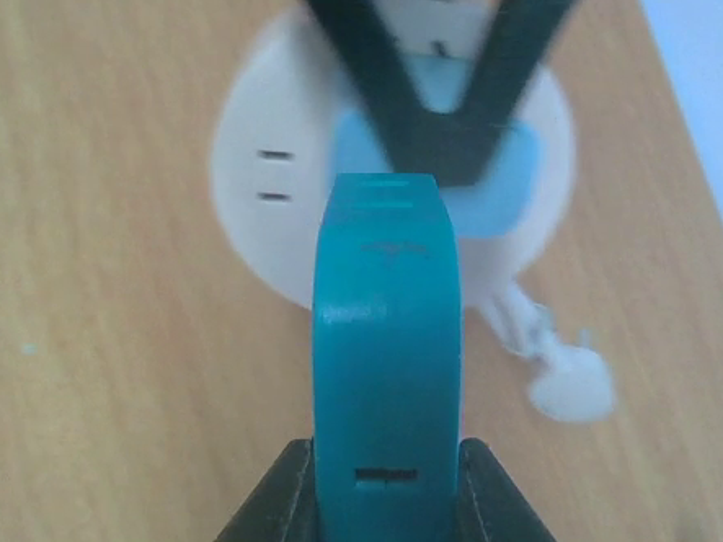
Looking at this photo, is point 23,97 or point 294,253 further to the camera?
point 23,97

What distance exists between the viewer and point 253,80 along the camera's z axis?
15.2 centimetres

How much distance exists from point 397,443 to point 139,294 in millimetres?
200

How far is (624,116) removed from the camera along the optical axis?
1.523 feet

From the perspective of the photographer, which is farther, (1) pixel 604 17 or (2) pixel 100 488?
(1) pixel 604 17

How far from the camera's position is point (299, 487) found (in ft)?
0.243

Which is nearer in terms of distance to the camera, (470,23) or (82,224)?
(470,23)

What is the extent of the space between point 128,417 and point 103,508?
3.1 cm

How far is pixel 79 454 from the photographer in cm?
22.7

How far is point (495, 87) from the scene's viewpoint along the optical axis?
0.107 m

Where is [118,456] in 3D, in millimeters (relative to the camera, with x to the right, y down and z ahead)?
(-87, 66, 234)

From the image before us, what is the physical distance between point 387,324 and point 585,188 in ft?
1.250

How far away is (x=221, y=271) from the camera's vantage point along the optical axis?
270 millimetres

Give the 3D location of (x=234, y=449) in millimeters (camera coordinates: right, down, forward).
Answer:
(-50, 70, 256)

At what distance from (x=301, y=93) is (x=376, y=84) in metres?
0.050

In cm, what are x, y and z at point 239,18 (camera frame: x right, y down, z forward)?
(-5.9, -12.1, 30.5)

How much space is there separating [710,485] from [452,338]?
426mm

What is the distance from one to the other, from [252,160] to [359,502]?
4.24 inches

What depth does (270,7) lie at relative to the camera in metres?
0.316

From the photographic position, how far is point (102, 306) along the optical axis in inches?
9.55

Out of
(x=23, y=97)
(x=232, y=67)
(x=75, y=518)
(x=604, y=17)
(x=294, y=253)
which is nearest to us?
(x=294, y=253)

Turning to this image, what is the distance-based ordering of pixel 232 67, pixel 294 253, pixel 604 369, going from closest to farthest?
pixel 294 253, pixel 604 369, pixel 232 67

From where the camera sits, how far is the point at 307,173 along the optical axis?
167 millimetres
